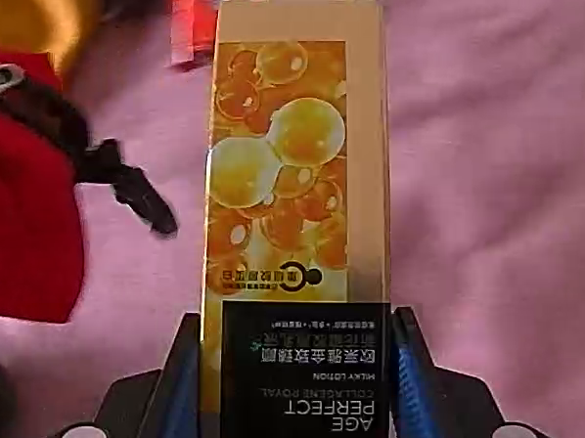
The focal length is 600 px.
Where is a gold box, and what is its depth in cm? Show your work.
Position in the image: (294, 406)
Opposite edges: (202, 297), (386, 300)
Size in pixels = √((386 - 202)² + (300 - 297)²) = 184 px
Actual size ≈ 3.4 cm
Depth = focal length × actual size / size in pixels = 600 × 3.4 / 184 = 11.1 cm
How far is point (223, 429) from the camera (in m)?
0.102
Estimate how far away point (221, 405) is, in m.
0.103
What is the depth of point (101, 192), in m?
0.271
